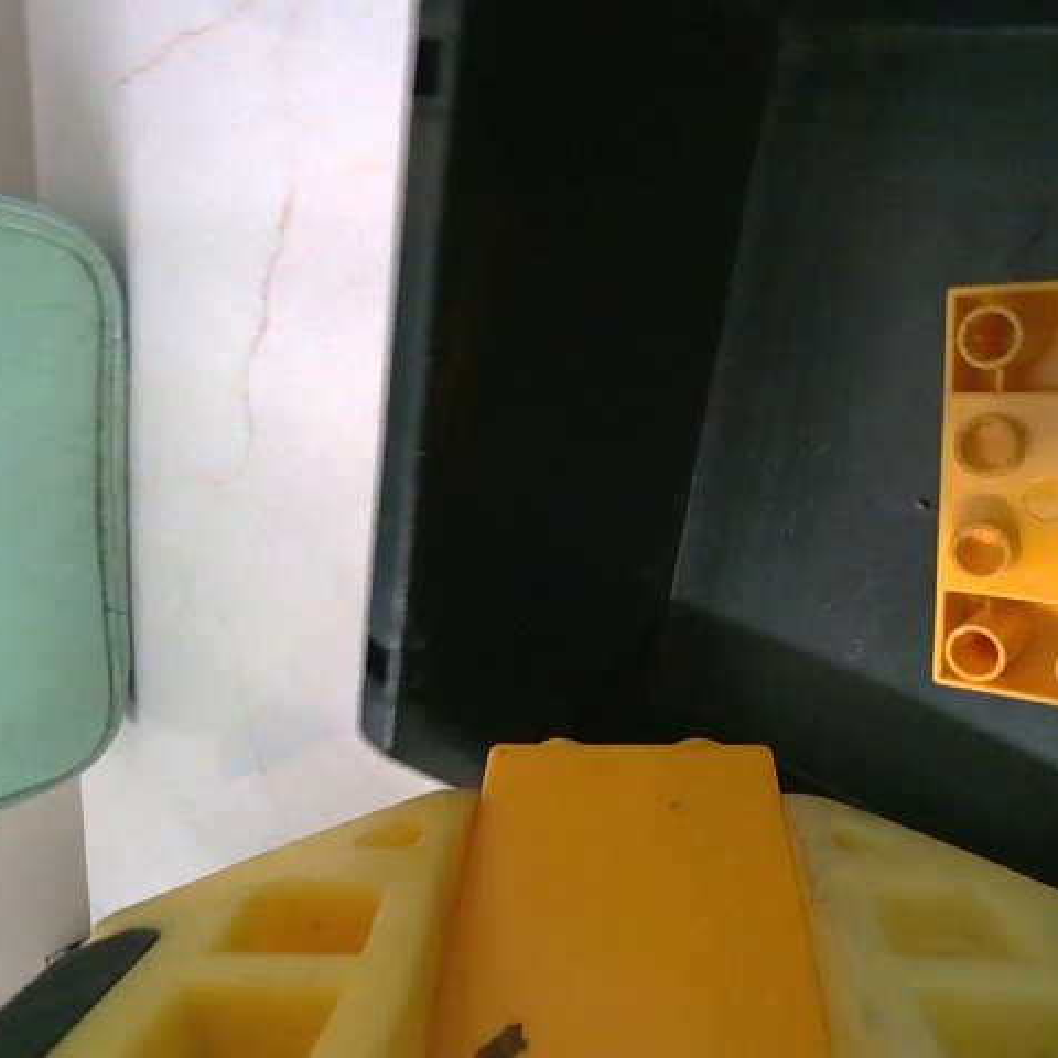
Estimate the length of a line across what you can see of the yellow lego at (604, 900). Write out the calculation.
True size ≈ 2.8 cm
Edges: (457, 900), (805, 900)
Size in the image = 805 - 457 = 348 px
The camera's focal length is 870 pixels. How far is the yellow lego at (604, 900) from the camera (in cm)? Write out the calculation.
Distance = focal length * true size / size in the image = 870 * 2.8 / 348 = 7.0 cm
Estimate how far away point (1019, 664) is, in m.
0.134
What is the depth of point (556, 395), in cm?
14.8
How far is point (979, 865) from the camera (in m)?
0.075
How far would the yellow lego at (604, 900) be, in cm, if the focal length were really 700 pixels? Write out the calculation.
Distance = focal length * true size / size in the image = 700 * 2.8 / 348 = 5.6 cm
